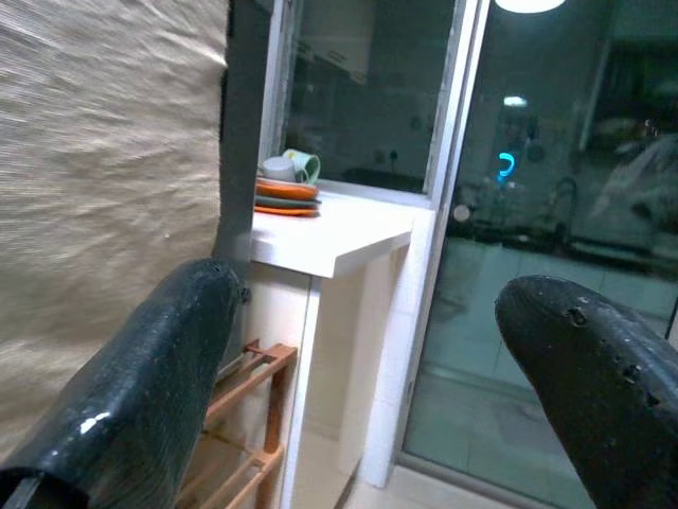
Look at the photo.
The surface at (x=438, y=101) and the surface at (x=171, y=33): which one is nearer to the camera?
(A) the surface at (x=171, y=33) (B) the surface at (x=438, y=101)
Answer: A
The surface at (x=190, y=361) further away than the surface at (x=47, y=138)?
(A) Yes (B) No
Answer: B
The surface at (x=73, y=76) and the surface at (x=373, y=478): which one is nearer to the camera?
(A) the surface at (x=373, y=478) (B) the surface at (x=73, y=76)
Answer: B
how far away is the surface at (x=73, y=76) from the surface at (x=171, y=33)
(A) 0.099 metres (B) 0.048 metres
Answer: A
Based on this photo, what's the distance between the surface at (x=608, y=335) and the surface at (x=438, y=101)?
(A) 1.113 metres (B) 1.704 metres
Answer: A
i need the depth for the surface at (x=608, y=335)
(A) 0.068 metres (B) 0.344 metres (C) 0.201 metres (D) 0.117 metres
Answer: A
